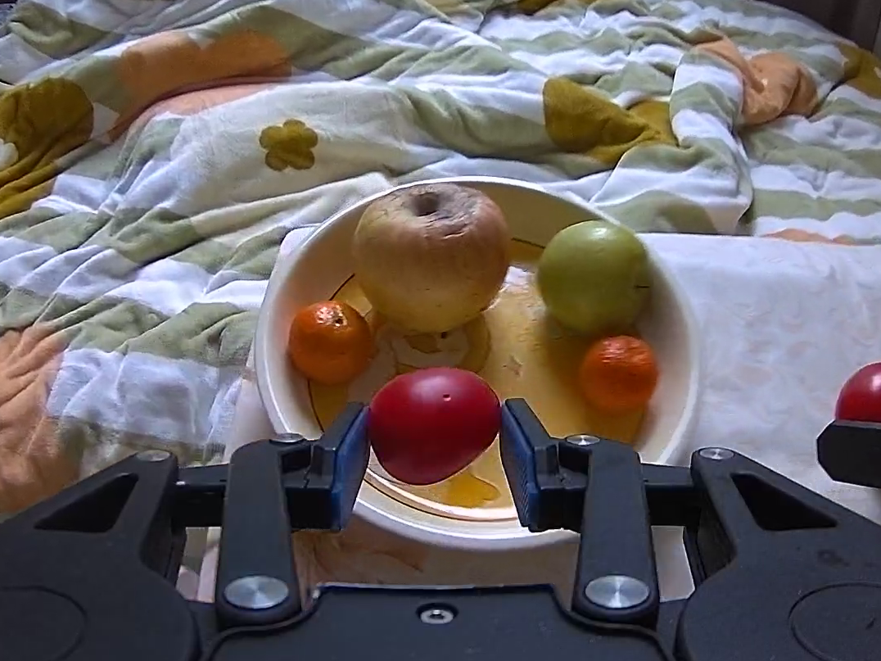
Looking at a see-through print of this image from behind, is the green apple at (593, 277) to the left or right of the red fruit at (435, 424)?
left

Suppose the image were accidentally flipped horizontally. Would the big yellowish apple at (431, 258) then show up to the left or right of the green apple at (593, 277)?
right

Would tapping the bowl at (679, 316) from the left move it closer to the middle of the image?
no

